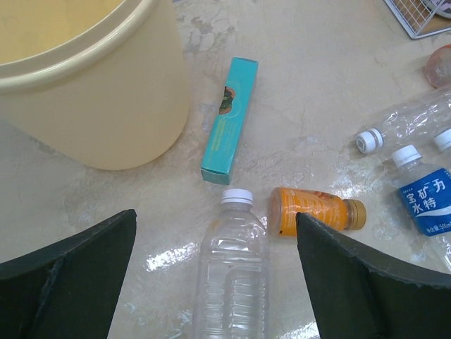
Trimming one side off the image so that the part of the pale yellow bin @ <106, 106> is cut out, which side goes, the left or right? Answer: left
If the hand sits mid-frame, which side of it, left or right, has more room to spare because of the blue-labelled bottle @ <423, 201>? Answer: left
If a spotlight crossed the photo starting at the right edge, would it light the pale yellow bin @ <106, 106> after or before lighting the centre? Answer: after
